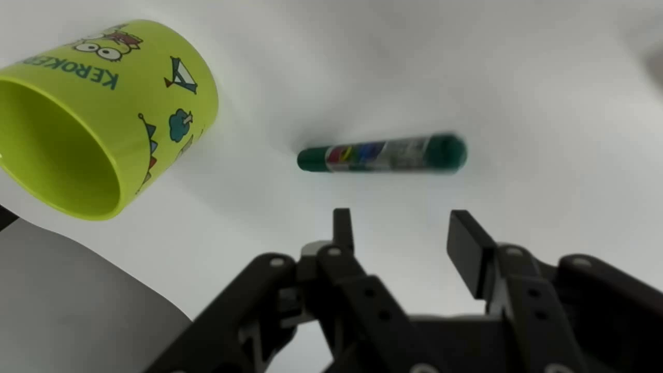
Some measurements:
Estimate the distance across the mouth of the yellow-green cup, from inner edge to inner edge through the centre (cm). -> 7.7 centimetres
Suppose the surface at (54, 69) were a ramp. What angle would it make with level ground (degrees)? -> 88 deg
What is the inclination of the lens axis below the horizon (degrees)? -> 48 deg
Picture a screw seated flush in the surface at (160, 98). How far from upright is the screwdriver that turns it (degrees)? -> 88 deg
